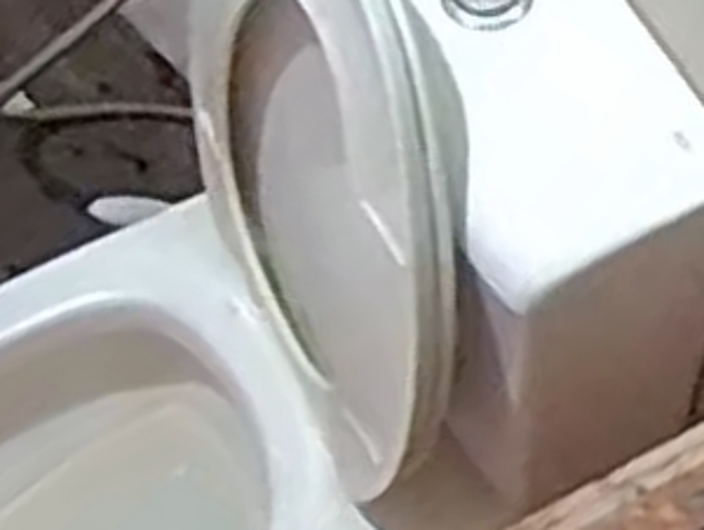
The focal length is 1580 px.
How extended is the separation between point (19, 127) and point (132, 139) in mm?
119

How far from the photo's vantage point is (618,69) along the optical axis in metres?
0.88

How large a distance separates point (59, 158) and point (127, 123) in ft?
0.26

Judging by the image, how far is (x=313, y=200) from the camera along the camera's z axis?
1118 millimetres

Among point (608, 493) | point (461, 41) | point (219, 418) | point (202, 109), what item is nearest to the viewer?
point (608, 493)

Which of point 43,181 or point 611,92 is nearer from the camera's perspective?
point 611,92

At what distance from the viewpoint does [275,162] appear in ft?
3.66

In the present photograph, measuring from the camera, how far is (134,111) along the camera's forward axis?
1.52 meters

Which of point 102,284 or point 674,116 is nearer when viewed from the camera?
point 674,116

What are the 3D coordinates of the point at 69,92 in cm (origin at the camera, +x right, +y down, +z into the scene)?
(-25.8, -15.9, 148.2)

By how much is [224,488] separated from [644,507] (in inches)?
25.07

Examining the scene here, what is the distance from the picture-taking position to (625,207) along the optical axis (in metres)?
0.84

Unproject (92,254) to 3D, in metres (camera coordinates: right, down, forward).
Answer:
(-0.192, -0.009, 1.210)

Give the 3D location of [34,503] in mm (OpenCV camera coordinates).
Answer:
(-254, 191, 1324)

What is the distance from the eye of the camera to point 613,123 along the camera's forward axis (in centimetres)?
86.4

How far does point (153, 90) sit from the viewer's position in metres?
1.62

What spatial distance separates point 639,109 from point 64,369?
0.55 meters

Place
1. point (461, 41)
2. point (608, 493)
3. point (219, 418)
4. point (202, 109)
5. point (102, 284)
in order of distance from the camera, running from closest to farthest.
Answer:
point (608, 493) → point (461, 41) → point (202, 109) → point (102, 284) → point (219, 418)

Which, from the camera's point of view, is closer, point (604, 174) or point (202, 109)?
point (604, 174)

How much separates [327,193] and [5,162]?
1.403 feet

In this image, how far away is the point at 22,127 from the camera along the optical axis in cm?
142.7

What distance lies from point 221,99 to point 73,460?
383mm

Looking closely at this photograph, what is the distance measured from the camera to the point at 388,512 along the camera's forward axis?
1033mm
